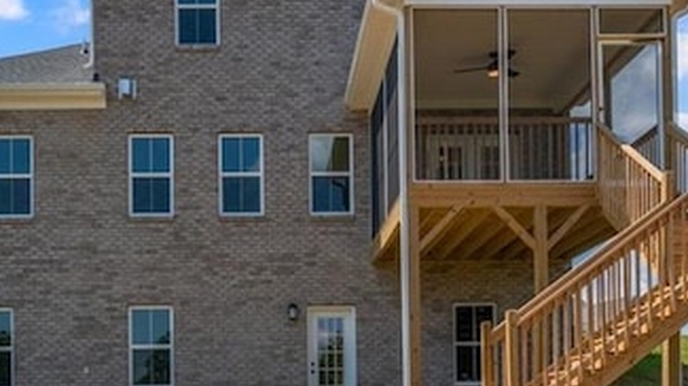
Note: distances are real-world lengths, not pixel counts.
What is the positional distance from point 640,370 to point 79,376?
932 centimetres

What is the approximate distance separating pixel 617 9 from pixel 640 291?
3.94 meters

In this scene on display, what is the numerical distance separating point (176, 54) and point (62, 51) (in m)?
3.46

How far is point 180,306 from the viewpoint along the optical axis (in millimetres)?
19815

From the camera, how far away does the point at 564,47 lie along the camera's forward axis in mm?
16788

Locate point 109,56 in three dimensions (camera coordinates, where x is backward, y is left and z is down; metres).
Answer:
(-20.08, 3.78, -2.19)

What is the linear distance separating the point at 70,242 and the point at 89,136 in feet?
5.64

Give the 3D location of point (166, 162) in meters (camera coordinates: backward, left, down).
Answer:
(-20.06, 2.86, -0.49)

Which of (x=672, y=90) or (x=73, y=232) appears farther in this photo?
(x=73, y=232)

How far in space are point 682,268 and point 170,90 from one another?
9.88 m

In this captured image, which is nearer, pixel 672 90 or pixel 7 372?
pixel 672 90

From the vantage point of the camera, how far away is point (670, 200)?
1290cm

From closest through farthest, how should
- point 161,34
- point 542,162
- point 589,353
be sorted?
point 589,353 → point 542,162 → point 161,34

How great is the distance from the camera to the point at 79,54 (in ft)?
73.6

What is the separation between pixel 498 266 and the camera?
790 inches

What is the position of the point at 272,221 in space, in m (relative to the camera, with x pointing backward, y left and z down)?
(-19.97, 1.15, 0.46)

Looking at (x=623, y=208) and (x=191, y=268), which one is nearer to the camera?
(x=623, y=208)

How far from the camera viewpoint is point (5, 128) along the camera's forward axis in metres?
19.9

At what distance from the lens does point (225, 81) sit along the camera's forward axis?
66.1 ft

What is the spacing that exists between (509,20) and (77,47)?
33.4ft

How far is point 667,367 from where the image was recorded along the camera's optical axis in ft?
48.7

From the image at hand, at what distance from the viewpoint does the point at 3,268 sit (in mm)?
19846

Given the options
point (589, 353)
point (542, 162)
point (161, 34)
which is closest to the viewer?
point (589, 353)
